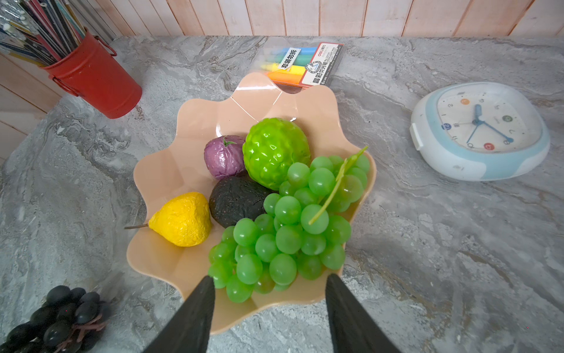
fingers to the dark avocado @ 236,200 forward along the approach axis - 102 millimetres
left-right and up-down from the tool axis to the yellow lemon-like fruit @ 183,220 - 79 millimetres left; 35 millimetres down
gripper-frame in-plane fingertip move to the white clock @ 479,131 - 207 millimetres right; 35 millimetres up
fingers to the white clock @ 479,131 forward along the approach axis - 123 millimetres
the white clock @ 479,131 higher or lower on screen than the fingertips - higher
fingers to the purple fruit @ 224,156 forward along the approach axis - 145 millimetres
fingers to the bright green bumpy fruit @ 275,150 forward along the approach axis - 115 millimetres
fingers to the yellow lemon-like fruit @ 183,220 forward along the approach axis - 88 millimetres
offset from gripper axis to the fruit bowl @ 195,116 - 94 millimetres left; 32 millimetres up
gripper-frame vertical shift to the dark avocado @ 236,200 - 23 millimetres down
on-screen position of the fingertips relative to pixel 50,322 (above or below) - above
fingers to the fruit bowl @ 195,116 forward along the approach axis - 207 millimetres
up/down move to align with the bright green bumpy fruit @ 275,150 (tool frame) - 21 millimetres up
